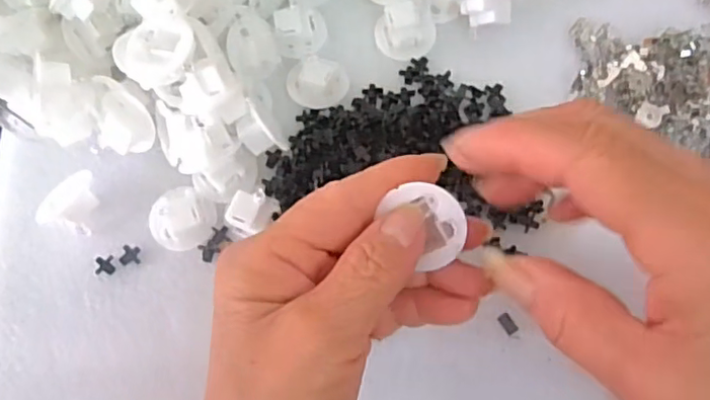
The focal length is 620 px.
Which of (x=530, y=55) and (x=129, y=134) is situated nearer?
(x=129, y=134)

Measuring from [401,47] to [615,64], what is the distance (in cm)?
11.2

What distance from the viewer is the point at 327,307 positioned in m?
0.190

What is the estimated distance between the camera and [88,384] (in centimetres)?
28.4

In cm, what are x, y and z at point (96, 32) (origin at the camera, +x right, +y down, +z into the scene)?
(-12.8, -8.3, 30.2)

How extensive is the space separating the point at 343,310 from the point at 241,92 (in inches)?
5.75

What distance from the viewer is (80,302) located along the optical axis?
0.971 feet

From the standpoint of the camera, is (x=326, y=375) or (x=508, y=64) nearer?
(x=326, y=375)

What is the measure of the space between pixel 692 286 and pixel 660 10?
24.3 centimetres

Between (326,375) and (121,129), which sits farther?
(121,129)

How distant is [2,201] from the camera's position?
1.026ft

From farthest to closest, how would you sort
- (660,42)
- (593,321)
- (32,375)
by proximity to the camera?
(660,42), (32,375), (593,321)

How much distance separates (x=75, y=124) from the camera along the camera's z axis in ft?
0.986

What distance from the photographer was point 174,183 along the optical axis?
0.315 m

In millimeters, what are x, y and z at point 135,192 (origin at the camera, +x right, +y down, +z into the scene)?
(-112, -4, 310)

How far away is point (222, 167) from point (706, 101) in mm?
246

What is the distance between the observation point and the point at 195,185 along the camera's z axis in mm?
310

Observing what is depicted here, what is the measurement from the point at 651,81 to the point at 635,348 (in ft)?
0.643

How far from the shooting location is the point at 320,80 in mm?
310

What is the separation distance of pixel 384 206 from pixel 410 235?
0.048 feet

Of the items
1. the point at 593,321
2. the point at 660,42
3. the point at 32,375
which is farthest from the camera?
the point at 660,42

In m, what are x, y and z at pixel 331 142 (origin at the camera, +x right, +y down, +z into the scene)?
(-0.012, -0.029, 0.310)

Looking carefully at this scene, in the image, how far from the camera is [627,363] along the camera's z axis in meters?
0.169
